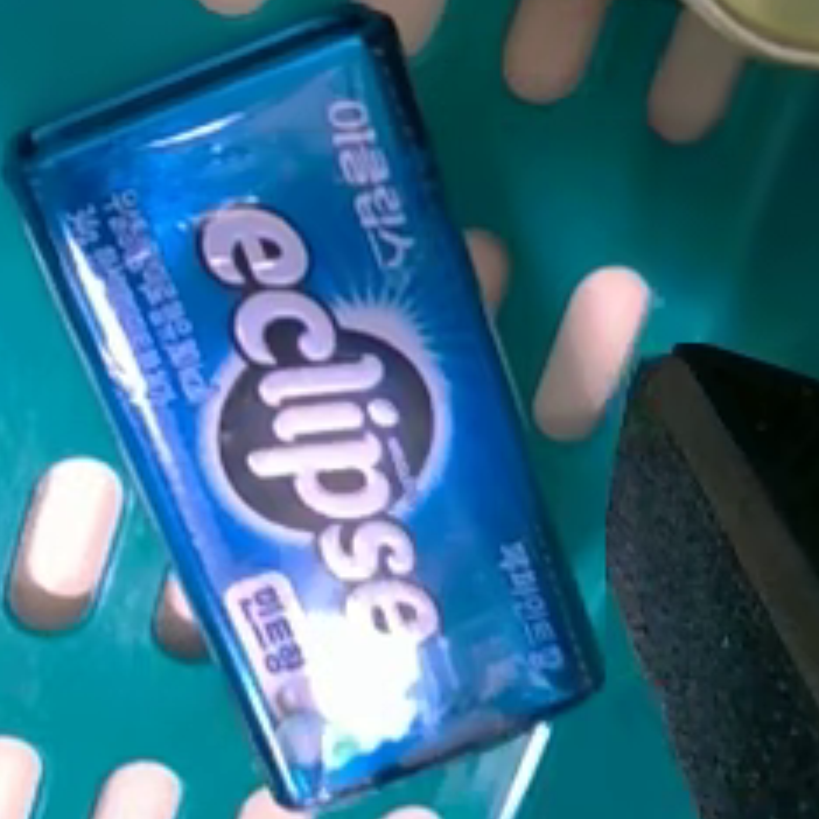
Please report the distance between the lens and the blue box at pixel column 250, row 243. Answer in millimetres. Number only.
130
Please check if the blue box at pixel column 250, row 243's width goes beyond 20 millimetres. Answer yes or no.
yes
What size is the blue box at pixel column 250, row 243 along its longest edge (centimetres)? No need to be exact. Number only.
8
